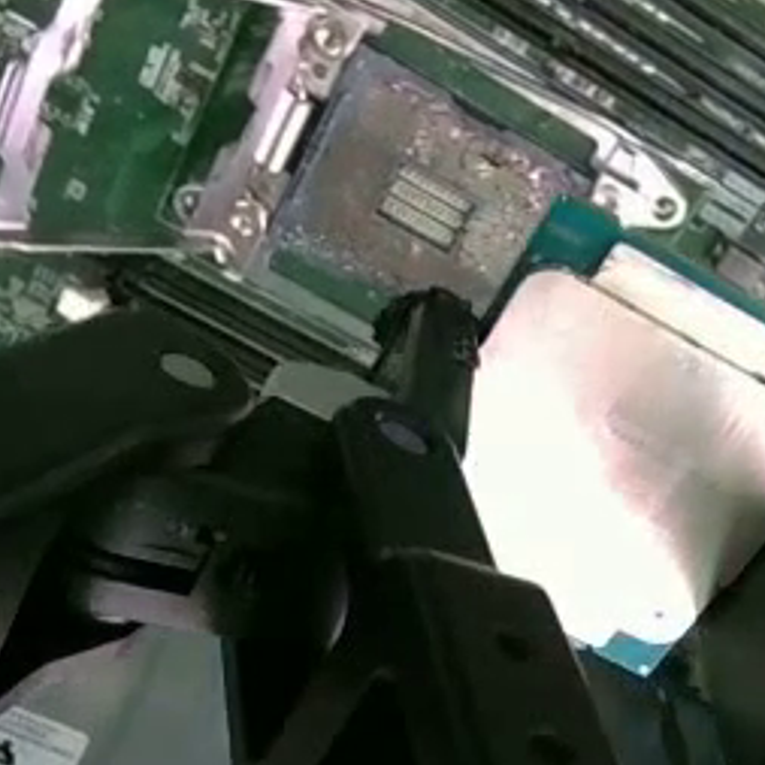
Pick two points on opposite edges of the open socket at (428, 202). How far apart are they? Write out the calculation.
True size ~ 6.2 cm
Endpoints: (367, 318), (491, 86)
Size in the image = sqrt((491 - 367)**2 + (318 - 86)**2) = 263 px
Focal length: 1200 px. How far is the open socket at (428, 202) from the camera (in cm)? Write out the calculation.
Depth = focal length * true size / size in the image = 1200 * 6.2 / 263 = 28.3 cm
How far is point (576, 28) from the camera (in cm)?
25.4
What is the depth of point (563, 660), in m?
0.090
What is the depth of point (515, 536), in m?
0.155
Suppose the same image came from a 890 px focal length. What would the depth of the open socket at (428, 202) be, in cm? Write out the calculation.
Depth = focal length * true size / size in the image = 890 * 6.2 / 263 = 21.0 cm
